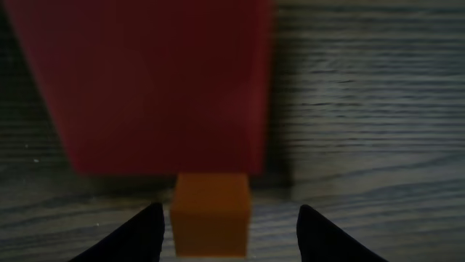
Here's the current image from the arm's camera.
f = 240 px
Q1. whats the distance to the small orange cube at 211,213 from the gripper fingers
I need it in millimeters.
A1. 24

